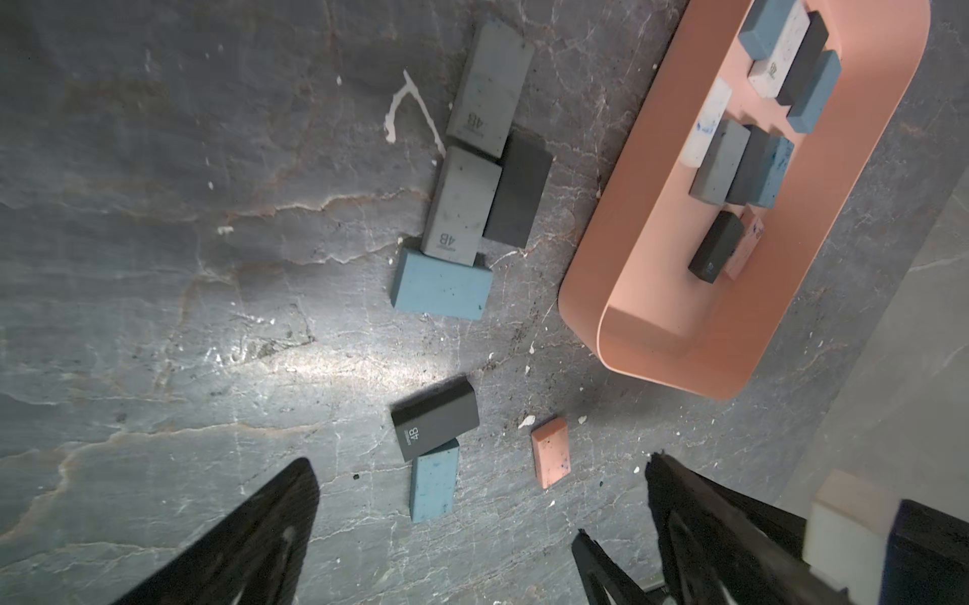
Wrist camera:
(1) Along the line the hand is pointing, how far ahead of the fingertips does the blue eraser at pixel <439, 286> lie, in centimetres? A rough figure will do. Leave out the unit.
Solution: 8
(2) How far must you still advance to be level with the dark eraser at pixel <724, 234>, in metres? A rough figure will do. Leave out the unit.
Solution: 0.16
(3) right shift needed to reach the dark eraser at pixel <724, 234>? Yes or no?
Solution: Yes
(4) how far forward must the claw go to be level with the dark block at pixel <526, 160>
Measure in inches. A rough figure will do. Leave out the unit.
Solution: 4
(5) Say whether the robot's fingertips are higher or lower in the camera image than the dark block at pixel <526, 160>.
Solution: Lower
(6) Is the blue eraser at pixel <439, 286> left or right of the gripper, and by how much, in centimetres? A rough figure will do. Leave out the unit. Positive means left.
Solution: +2
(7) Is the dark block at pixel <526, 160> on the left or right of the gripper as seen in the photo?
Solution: right
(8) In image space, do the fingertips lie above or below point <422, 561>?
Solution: Above
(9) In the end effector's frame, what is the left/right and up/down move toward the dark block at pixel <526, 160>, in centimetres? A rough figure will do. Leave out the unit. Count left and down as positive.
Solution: (-2, -7)
